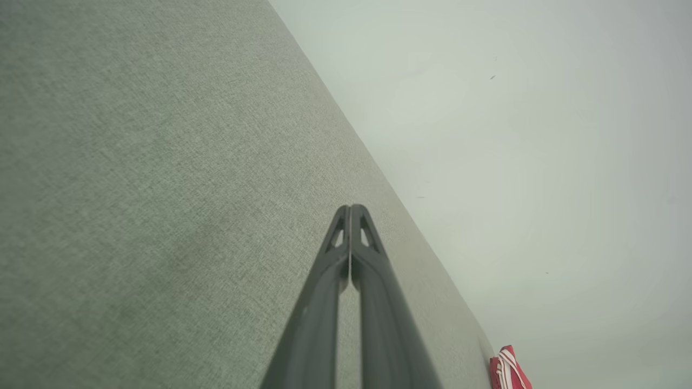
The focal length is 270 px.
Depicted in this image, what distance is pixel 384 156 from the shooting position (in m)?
0.620

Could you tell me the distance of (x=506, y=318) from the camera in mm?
829

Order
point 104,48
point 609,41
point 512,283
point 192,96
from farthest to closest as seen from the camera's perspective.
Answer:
point 512,283 > point 609,41 > point 192,96 > point 104,48

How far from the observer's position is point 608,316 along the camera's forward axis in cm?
70.9

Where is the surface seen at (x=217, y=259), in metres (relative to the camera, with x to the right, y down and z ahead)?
(-0.077, 0.032, 0.155)

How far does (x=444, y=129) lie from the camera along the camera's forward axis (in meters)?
0.568

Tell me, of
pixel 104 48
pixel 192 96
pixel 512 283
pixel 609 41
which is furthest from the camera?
pixel 512 283

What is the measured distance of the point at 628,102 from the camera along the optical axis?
479 millimetres

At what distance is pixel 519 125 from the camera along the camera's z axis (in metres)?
0.537

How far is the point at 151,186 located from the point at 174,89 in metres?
0.078

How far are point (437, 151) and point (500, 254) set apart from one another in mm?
353

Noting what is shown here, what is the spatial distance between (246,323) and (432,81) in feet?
1.771

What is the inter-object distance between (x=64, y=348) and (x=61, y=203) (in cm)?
5.9

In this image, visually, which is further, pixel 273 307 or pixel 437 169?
pixel 437 169

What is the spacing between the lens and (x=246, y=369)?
0.473 ft

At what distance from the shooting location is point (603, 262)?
0.667 m

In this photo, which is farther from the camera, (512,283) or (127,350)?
(512,283)

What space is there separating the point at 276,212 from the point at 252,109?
0.100m

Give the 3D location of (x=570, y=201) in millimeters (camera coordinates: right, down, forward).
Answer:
(522, -11, 601)

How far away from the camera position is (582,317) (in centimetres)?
76.3

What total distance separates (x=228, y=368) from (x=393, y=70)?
0.550 m

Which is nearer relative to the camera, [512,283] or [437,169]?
[437,169]

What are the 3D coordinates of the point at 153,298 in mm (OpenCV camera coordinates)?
(-93, 45, 123)
